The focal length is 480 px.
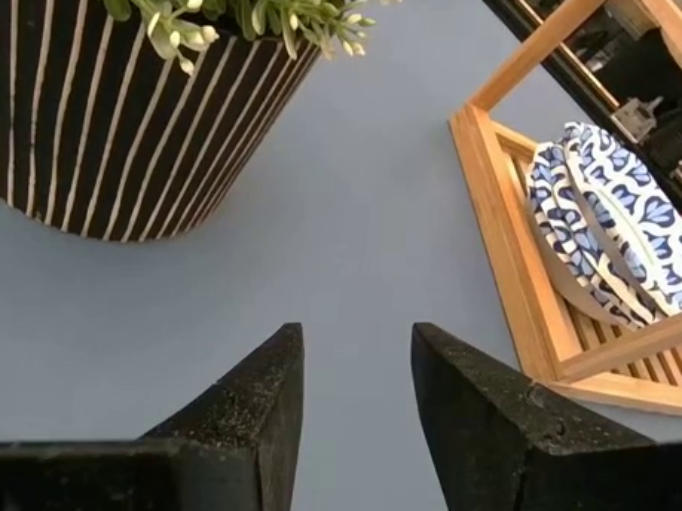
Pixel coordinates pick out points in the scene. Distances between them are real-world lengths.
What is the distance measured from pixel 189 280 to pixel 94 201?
2.23 inches

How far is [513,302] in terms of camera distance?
0.330 metres

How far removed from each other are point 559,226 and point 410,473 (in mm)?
198

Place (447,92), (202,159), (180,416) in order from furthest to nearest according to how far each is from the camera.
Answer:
(447,92) > (202,159) > (180,416)

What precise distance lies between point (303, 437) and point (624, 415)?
0.262 metres

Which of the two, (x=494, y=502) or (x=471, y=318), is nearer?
(x=494, y=502)

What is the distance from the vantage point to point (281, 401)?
0.236 ft

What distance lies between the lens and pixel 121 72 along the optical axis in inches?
5.33

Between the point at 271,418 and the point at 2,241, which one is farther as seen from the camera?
the point at 2,241

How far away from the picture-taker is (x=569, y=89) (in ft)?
2.215

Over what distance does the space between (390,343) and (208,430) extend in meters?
0.212

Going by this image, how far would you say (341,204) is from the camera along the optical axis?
0.303 m

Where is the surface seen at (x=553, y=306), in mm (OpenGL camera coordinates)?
(137, -33, -318)

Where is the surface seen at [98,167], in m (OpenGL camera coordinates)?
(-0.086, 0.031, -0.166)

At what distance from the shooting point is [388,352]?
262mm

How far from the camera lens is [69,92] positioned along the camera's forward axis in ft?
0.464

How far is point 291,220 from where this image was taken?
274mm

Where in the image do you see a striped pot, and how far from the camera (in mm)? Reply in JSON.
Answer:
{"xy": [118, 110], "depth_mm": 147}
